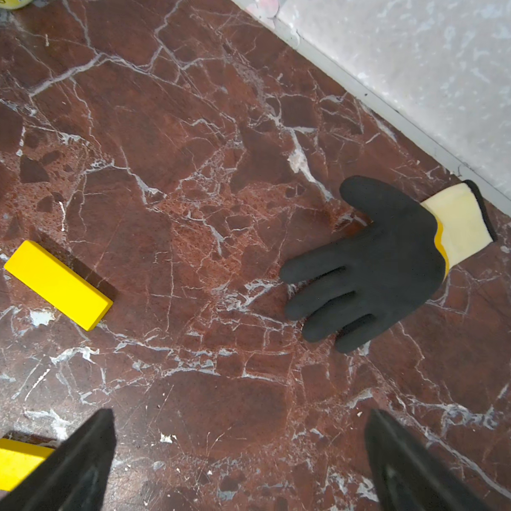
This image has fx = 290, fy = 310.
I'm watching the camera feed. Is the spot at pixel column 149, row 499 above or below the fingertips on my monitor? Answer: below
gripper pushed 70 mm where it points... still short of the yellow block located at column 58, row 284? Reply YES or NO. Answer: YES
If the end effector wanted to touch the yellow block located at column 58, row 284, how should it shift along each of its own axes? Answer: 163 mm left, 48 mm down, 156 mm forward
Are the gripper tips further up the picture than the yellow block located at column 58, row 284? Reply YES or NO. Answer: NO
